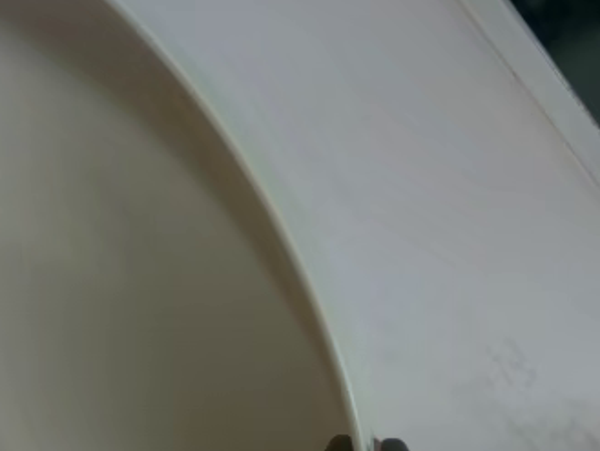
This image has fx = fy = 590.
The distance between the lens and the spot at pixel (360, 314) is 587 millimeters.
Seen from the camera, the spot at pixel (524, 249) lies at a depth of 529 millimeters.
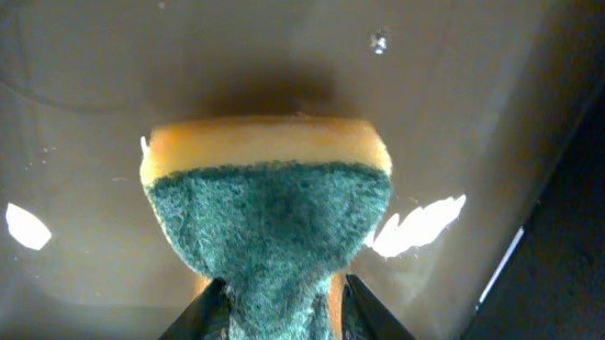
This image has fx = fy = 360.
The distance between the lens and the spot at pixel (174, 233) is 79 millimeters.
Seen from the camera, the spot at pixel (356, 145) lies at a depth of 82 millimeters.
